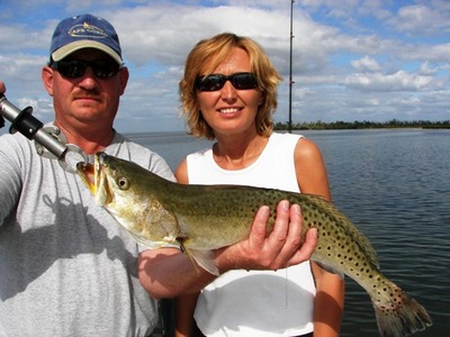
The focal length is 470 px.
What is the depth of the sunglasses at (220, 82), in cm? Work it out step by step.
Edge pixels: (194, 83), (257, 80)
Actual span ≈ 15.1 cm
Apparent span = √((257 - 194)² + (83 - 80)²) = 63 px
Depth = focal length × actual span / apparent span = 470 × 15.1 / 63 = 112.7 cm
